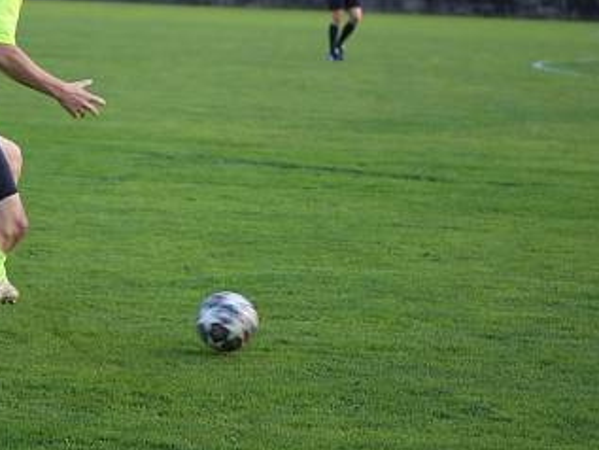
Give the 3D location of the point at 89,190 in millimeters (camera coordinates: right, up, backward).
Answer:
(-1353, 224, -10825)

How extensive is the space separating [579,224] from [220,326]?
4.07m

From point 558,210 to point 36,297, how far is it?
411cm

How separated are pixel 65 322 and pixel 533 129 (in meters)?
8.47

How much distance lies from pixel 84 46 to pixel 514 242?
13584mm

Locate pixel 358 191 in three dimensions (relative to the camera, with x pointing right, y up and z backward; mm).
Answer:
(383, 218, -11135)

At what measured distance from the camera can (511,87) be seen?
62.0 feet

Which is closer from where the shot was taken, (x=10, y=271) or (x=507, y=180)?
(x=10, y=271)

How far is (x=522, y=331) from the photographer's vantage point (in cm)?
731

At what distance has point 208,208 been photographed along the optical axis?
10.2 metres

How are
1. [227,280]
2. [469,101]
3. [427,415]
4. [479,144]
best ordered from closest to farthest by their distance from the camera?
[427,415]
[227,280]
[479,144]
[469,101]

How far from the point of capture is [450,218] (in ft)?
33.5

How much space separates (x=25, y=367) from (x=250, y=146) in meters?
6.91

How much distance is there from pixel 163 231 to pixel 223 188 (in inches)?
65.9

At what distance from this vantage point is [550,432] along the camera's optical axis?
583cm

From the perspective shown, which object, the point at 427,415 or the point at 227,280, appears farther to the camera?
the point at 227,280

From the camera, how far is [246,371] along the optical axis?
21.4 ft

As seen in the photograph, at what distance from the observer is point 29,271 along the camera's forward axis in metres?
8.33

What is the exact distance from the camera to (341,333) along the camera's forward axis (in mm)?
7178

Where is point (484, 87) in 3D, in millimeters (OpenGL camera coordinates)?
(2042, 1517, -18762)

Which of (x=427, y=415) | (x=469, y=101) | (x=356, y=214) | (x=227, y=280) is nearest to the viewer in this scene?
(x=427, y=415)

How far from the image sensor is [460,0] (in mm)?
35446

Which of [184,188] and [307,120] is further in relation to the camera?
[307,120]
